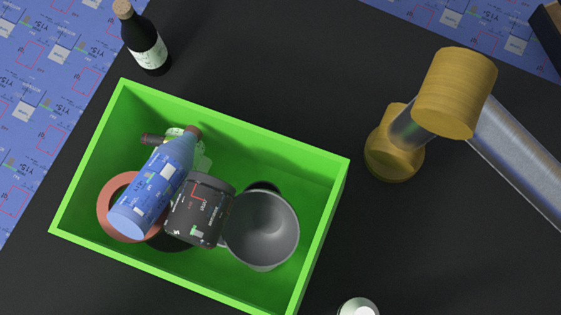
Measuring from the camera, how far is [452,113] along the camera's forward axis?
0.744m

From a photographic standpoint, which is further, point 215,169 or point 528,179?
point 215,169

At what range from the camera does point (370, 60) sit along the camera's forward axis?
120.0 centimetres

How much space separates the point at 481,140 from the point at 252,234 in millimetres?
417

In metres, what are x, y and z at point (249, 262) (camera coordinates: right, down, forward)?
(-0.049, 0.168, 0.995)

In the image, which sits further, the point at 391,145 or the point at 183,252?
the point at 183,252

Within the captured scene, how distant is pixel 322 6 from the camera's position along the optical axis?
123.3cm

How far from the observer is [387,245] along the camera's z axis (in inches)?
43.79

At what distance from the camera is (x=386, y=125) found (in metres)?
1.018

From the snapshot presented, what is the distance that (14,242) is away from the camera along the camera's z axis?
1.150 metres

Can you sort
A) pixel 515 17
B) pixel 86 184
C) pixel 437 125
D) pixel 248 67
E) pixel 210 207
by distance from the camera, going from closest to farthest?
pixel 437 125, pixel 210 207, pixel 86 184, pixel 248 67, pixel 515 17

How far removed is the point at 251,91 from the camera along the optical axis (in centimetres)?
119.8

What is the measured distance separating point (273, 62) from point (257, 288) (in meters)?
0.429

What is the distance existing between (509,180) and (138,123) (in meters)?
0.619

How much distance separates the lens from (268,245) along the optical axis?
1.025 m

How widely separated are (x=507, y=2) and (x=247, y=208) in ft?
5.152

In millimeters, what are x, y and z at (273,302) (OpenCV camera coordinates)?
(-12, 254, 1096)
